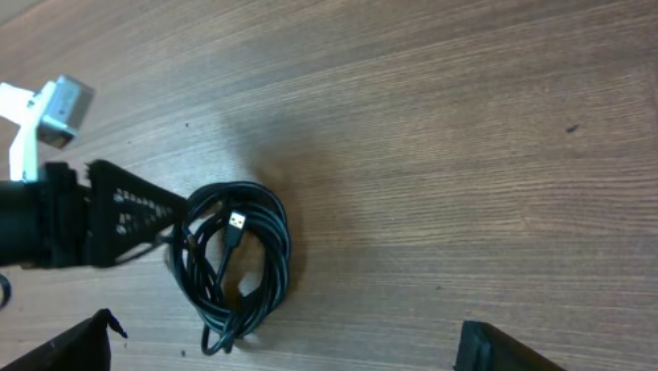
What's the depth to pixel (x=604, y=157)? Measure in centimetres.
roughly 28.0 cm
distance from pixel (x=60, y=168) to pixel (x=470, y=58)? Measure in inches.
roughly 11.4 in
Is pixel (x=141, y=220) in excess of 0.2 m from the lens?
yep
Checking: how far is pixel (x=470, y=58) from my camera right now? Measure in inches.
roughly 12.7 in
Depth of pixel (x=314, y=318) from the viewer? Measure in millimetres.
roughly 340 mm
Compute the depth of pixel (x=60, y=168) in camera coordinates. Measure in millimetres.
roughly 251 mm
